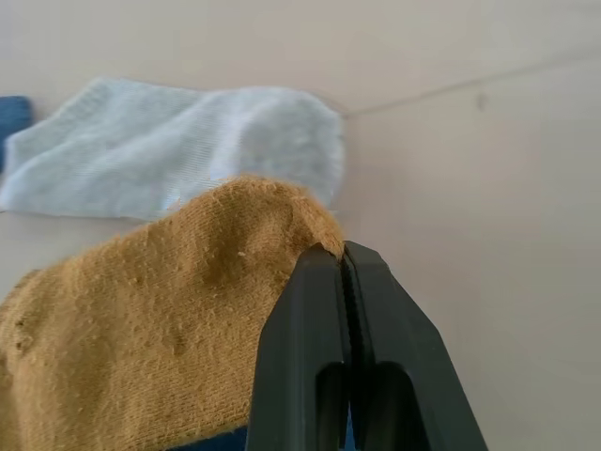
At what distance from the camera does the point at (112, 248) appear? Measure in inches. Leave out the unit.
4.4
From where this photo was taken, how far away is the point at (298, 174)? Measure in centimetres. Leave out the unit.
15.2
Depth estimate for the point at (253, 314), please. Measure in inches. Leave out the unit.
4.0
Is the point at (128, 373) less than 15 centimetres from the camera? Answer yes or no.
yes
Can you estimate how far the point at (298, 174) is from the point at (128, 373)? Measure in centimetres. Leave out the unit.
9.3
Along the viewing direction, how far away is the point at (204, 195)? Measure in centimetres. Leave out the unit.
10.5
